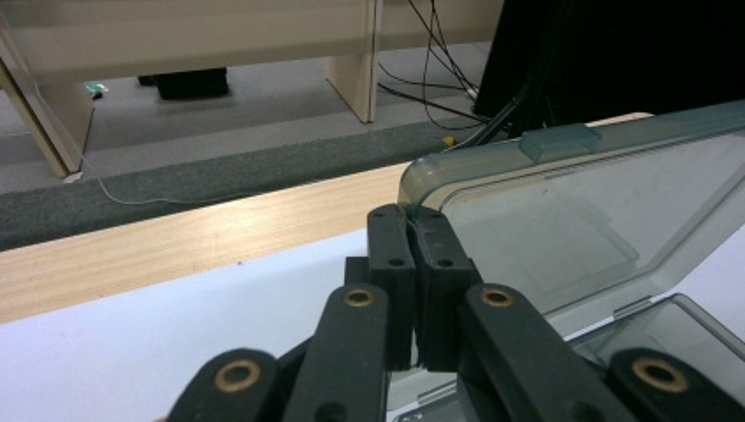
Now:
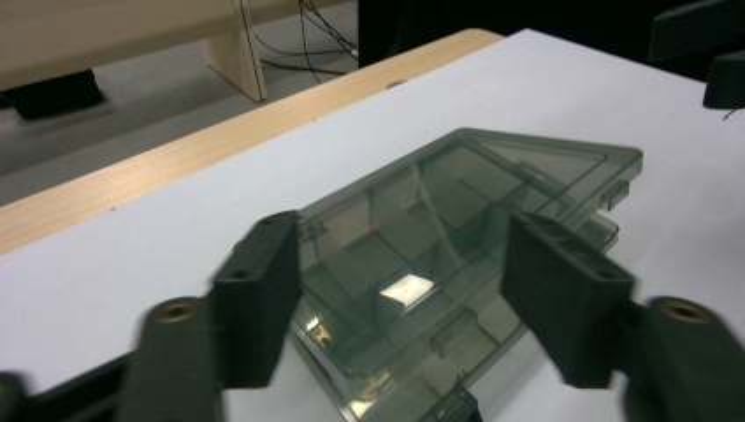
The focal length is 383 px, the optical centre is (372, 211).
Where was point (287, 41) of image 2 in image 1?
[405, 69]
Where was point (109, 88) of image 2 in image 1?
[235, 83]
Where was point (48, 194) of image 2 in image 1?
[179, 218]
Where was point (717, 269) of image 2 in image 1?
out of view
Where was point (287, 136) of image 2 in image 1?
hidden
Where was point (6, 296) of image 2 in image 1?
[122, 348]
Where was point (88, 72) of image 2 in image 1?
[223, 69]
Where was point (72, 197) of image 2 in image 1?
[200, 229]
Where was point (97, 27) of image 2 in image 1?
[243, 32]
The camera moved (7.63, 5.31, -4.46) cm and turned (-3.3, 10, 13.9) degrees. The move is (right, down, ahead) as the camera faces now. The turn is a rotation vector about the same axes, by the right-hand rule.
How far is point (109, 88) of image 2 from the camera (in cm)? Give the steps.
Match in image 1: (235, 83)
Lens distortion: small
With the camera's turn undone = (235, 83) rotated by (3.3, -10, -13.9) degrees = (117, 95)
Shift in x = 117 − 109 = 8 px, too small to triangulate
Estimated depth ≈ 181.7 cm
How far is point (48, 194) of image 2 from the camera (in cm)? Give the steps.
Match in image 1: (179, 218)
Lens distortion: small
With the camera's turn undone = (179, 218) rotated by (3.3, -10, -13.9) degrees = (93, 256)
Shift in y = 256 − 194 = 62 px
Pixels from centre = 256 − 211 = 45 px
Depth = (focal length × move down − pixels from centre × move ahead) / shift = (383 × 5.31 − 45 × (-4.46)) / 62 = (2033.73 − (-200.7)) / 62 = 2234.43 / 62 = 36.0 cm
